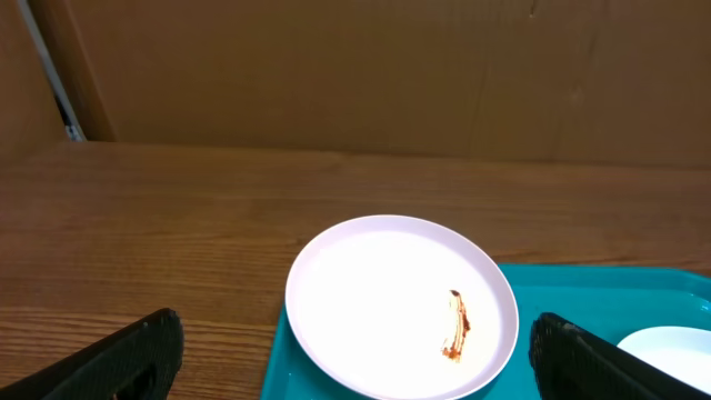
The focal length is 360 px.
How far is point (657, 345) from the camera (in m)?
0.276
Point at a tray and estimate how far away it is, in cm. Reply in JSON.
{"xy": [618, 300], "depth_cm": 33.5}
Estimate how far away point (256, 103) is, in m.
0.603
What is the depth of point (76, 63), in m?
0.601
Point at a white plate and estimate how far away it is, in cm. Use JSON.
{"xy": [379, 271], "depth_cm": 33.8}
